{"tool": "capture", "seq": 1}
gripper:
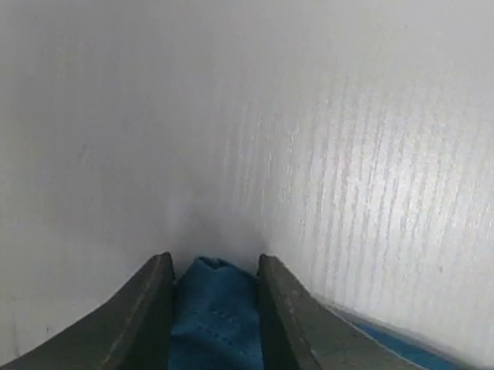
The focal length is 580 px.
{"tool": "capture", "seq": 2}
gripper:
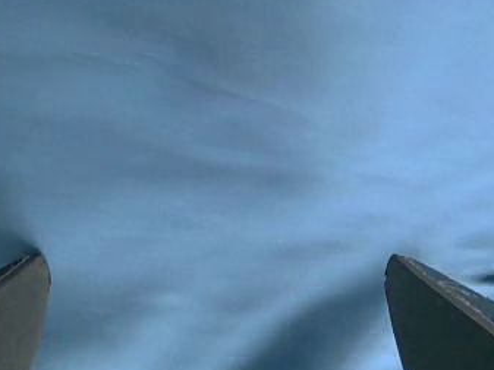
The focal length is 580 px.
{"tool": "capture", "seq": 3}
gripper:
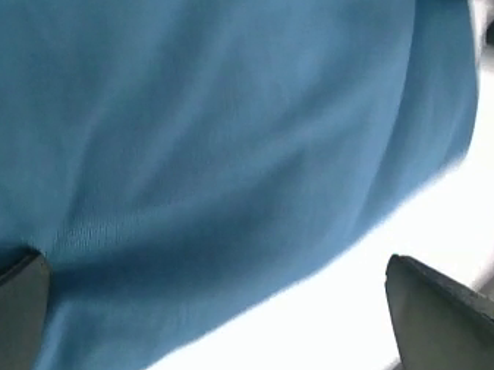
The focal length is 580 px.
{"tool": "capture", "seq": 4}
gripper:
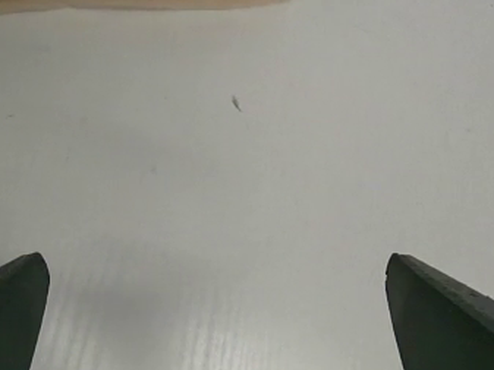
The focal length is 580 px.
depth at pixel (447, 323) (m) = 0.111
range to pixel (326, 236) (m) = 0.257
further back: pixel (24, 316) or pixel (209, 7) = pixel (209, 7)
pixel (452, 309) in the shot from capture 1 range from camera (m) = 0.157
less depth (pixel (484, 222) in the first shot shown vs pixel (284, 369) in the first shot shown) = pixel (284, 369) in the first shot shown
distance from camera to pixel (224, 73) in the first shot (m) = 0.140
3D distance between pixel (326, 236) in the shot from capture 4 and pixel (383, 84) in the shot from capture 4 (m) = 0.085
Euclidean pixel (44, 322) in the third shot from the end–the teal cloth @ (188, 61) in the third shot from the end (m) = 0.075
